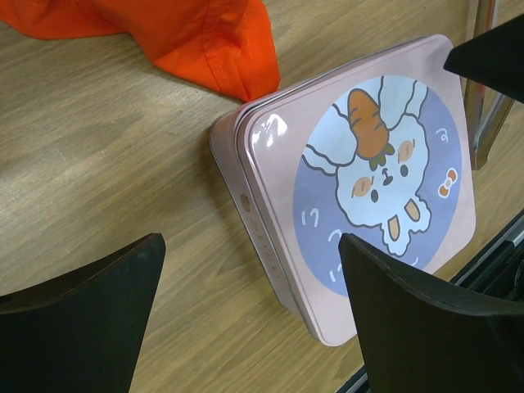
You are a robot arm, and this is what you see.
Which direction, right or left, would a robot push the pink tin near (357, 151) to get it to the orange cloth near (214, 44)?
Left.
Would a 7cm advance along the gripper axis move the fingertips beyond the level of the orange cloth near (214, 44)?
No.
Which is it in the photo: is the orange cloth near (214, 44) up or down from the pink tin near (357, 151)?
Up.
